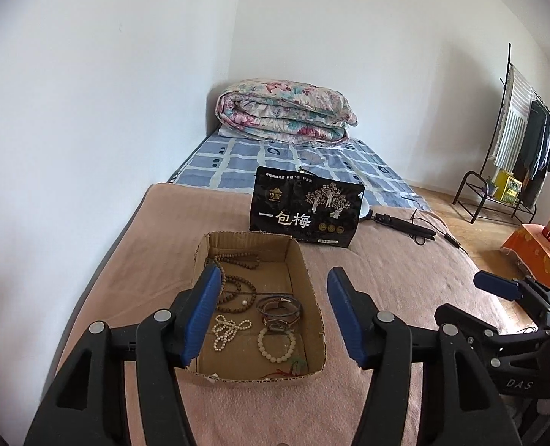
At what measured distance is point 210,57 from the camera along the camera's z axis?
86.3 cm

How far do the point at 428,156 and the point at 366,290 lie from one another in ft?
6.17

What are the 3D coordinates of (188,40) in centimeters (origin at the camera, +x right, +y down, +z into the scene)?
(-29.0, -61.0, 57.1)

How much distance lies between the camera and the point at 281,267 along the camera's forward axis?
0.44m

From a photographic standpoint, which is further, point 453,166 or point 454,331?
point 453,166

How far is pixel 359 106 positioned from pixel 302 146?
0.72 meters

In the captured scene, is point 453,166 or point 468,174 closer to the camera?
point 468,174

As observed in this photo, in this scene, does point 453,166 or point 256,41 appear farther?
point 453,166

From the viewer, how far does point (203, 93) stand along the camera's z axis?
90.9 cm

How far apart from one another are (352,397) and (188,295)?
0.30 meters

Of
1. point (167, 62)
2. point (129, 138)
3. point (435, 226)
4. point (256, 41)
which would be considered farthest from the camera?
point (256, 41)

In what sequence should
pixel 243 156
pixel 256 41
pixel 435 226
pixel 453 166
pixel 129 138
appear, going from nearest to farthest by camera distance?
pixel 129 138 → pixel 435 226 → pixel 243 156 → pixel 256 41 → pixel 453 166

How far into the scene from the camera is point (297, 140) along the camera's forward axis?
117.5 cm

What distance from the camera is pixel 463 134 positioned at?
153.6 centimetres

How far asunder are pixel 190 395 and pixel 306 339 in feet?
0.60

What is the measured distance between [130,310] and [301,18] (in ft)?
5.77

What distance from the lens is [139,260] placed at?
394 millimetres

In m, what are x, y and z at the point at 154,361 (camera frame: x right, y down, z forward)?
(-0.038, 0.044, 0.057)

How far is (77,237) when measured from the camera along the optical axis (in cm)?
29.3

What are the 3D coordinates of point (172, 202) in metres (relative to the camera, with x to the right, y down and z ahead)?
(-0.261, -0.051, 0.556)

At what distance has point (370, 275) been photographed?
18.01 inches

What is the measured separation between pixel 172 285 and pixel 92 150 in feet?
0.92

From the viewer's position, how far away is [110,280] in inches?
13.27
